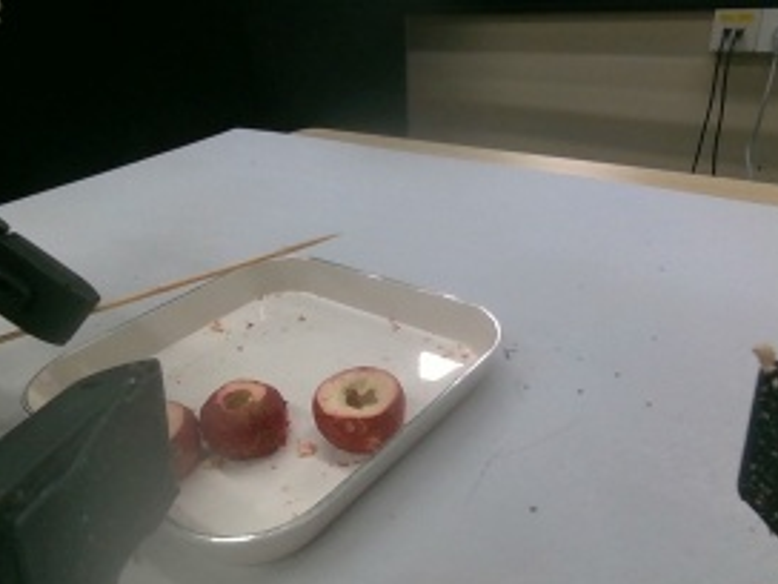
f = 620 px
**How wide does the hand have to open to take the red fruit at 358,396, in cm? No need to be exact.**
Around 3 centimeters, I'd say.

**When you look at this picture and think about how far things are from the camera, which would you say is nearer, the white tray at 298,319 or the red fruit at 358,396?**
It's the red fruit.

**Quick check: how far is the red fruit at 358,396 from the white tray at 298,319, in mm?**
90 millimeters or so.

